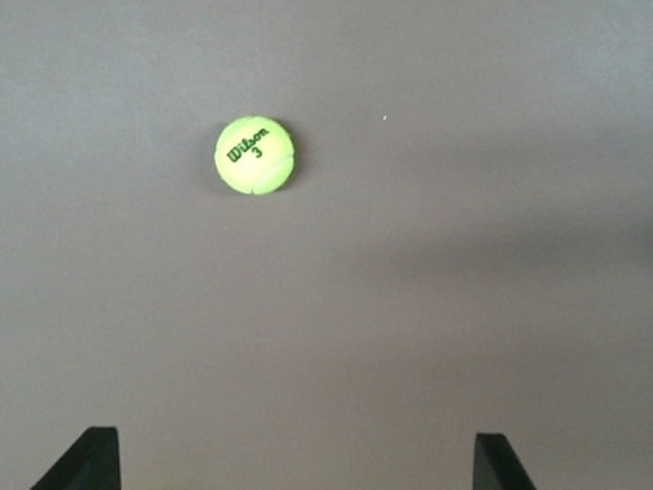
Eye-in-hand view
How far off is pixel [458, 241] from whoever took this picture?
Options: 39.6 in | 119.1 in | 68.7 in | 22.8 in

22.8 in

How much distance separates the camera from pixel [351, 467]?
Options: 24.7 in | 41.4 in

24.7 in

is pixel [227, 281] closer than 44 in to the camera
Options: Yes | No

Yes

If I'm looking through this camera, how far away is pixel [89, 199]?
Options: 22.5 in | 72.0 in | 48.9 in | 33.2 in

22.5 in

